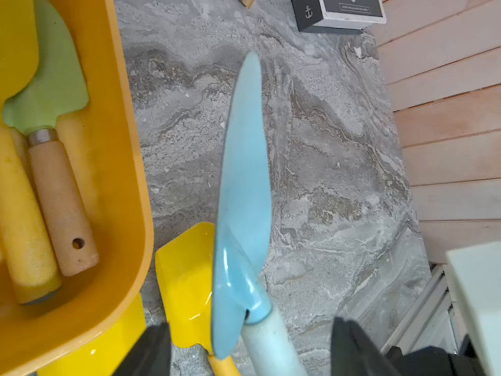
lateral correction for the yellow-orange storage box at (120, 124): left
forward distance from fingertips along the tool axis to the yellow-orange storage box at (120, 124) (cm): 13.5
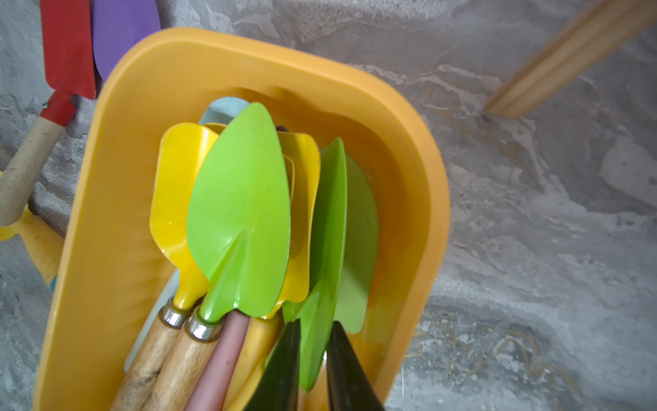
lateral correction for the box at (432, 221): right
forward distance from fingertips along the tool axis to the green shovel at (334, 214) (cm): 1.9
